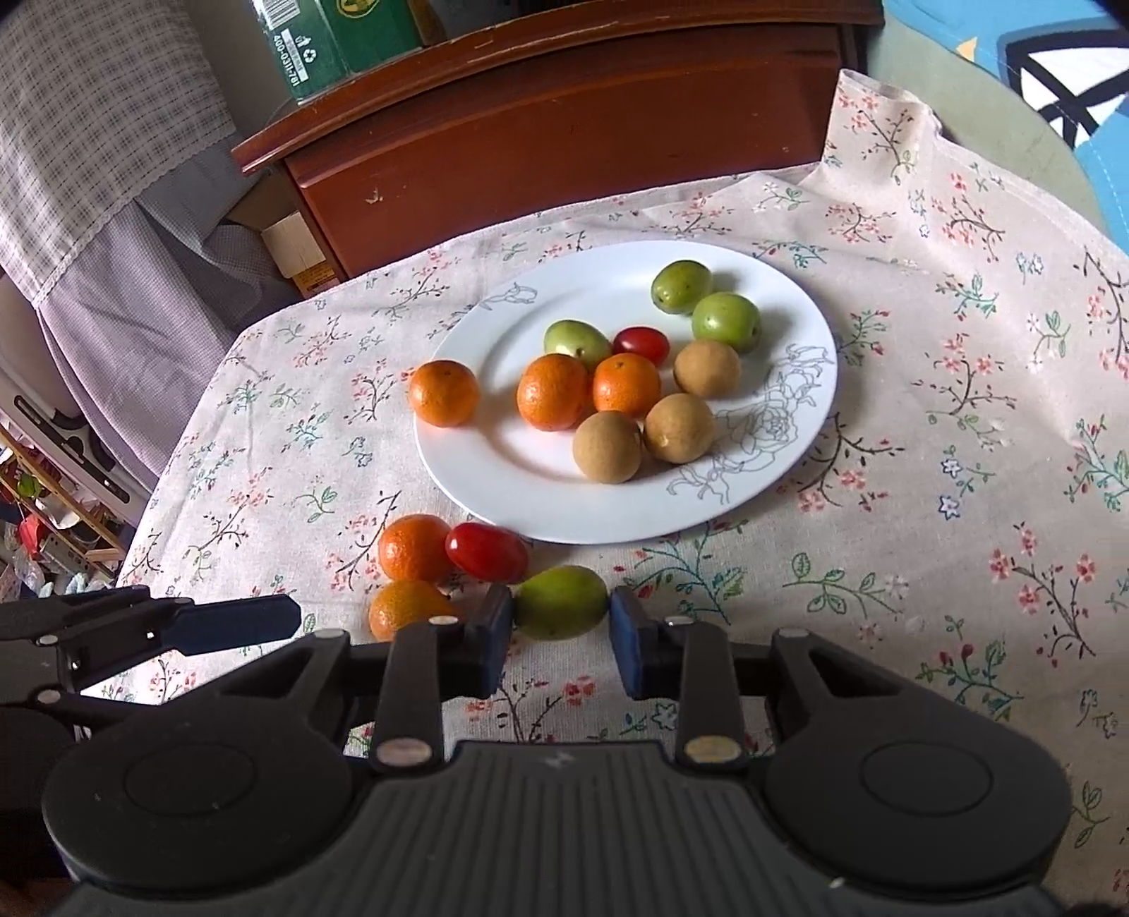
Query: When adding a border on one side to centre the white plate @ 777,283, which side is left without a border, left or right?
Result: Left.
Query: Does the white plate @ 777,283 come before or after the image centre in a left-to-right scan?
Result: After.
